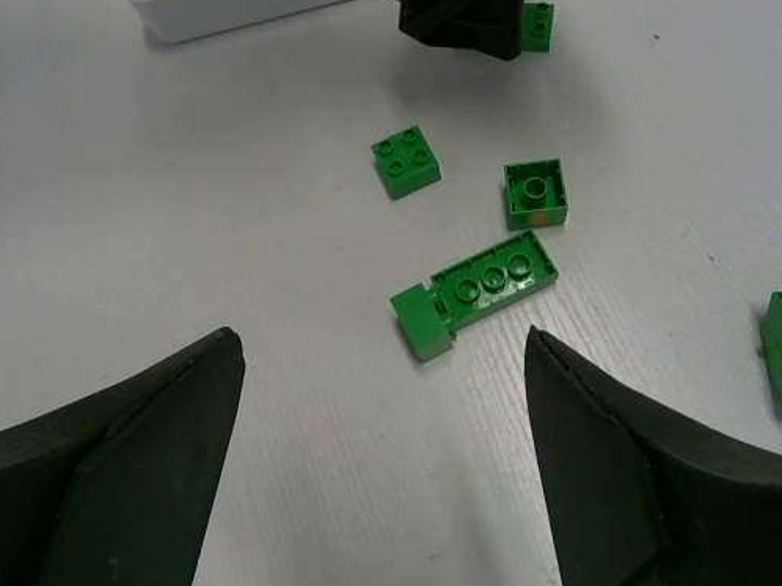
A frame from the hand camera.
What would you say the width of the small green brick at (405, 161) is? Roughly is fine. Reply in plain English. That'd be about 33 mm.
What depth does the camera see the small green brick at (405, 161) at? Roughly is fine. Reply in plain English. About 366 mm.
